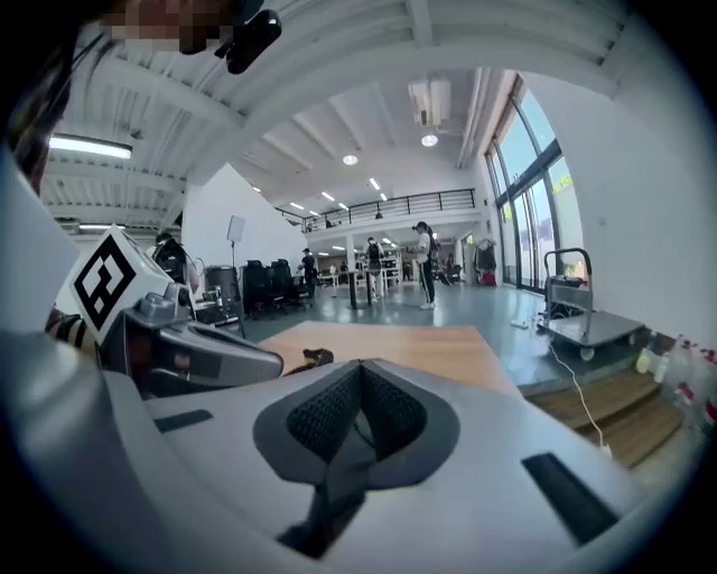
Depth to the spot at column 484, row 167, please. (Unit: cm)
Along the camera's viewing axis, the spot at column 484, row 167 is 401.7 centimeters out.
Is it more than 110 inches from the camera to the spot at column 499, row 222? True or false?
True
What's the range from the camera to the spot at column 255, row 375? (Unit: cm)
The camera sees the spot at column 255, row 375 at a depth of 10.6 centimeters.
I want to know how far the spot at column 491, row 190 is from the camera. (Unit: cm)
The spot at column 491, row 190 sits 406.1 centimeters from the camera.
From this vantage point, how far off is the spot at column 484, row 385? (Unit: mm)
Measured from the camera, the spot at column 484, row 385 is 354 millimeters away.
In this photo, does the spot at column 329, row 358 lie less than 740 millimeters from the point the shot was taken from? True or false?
True
